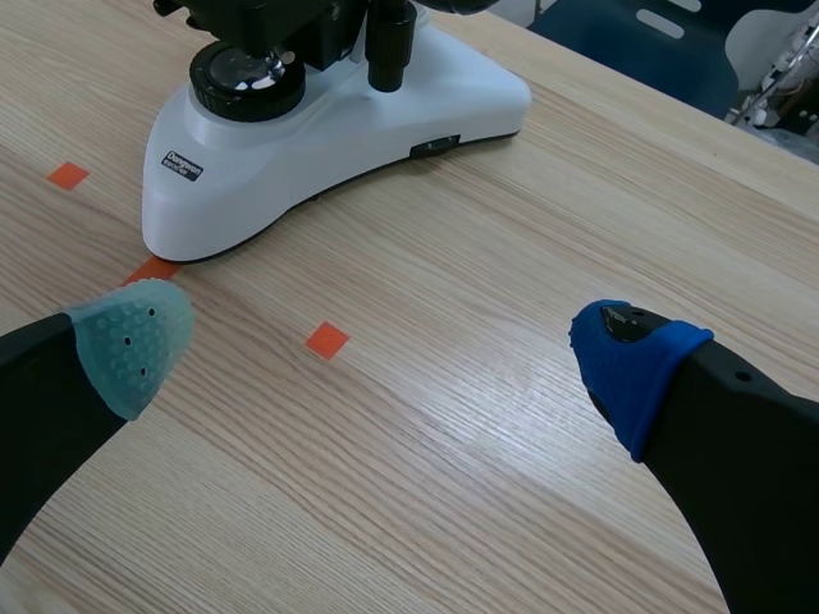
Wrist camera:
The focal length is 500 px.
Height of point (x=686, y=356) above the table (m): 0.210
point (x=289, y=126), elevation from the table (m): 0.071
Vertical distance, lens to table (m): 0.281
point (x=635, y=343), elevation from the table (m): 0.200
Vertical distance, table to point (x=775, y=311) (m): 0.000
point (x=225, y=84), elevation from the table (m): 0.090
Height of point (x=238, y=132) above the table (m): 0.072
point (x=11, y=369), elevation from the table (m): 0.203
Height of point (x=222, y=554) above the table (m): 0.000
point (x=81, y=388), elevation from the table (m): 0.190
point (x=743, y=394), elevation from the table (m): 0.218
